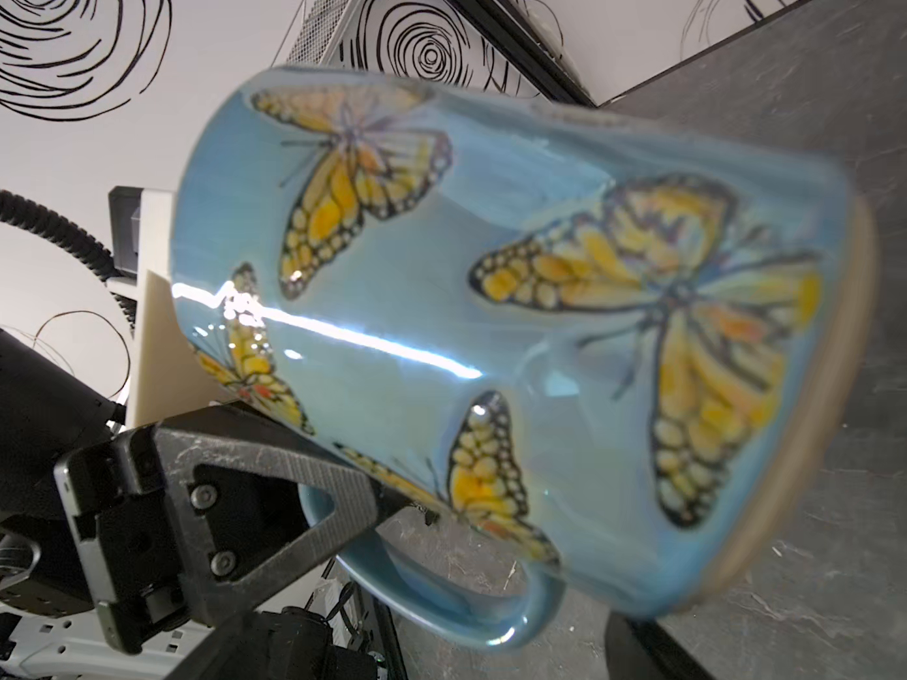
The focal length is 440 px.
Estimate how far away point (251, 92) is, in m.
0.089
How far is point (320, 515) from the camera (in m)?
0.134
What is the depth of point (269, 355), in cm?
8.7
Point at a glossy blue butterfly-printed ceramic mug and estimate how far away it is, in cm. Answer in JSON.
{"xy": [546, 305], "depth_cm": 6.3}
